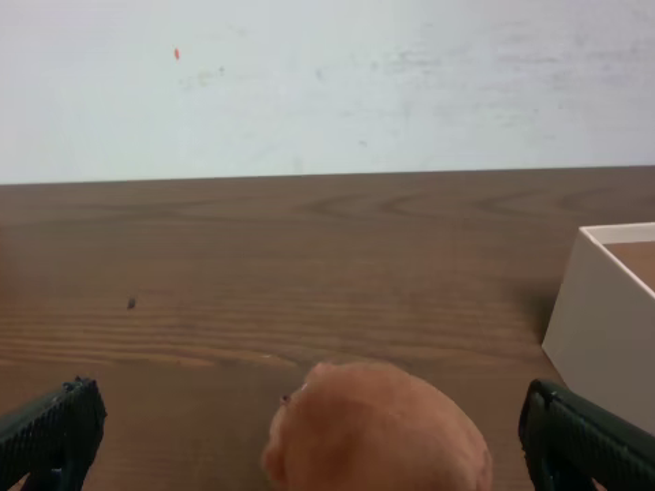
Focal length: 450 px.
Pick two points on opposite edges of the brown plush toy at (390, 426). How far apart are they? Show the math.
Real size ≈ 9.7 cm
Edges: (272, 426), (474, 426)
Size in pixels = 474 - 272 = 202 px
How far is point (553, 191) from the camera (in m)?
0.54
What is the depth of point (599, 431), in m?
0.07
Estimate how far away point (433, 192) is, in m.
0.55
